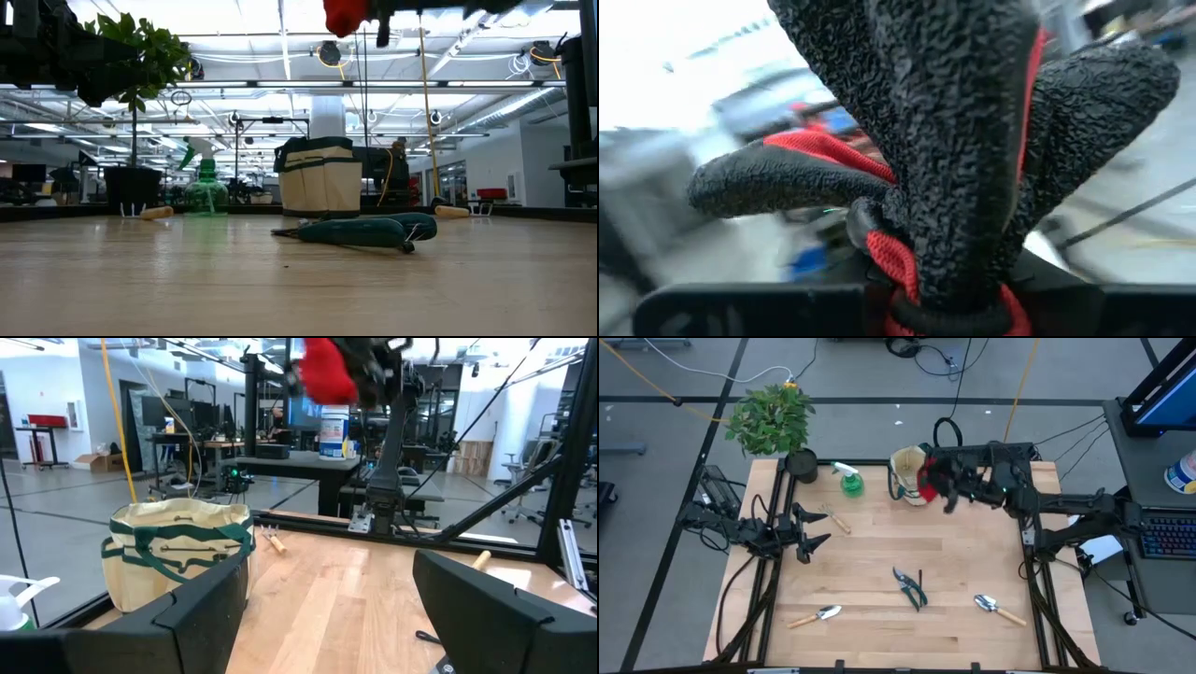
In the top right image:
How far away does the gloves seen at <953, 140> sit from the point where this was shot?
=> 6.1cm
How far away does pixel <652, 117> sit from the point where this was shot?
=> 333.0cm
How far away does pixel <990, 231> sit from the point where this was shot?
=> 6.3cm
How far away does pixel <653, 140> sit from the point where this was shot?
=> 344.5cm
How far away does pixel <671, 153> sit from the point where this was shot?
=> 354.4cm
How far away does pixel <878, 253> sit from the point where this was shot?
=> 6.8cm
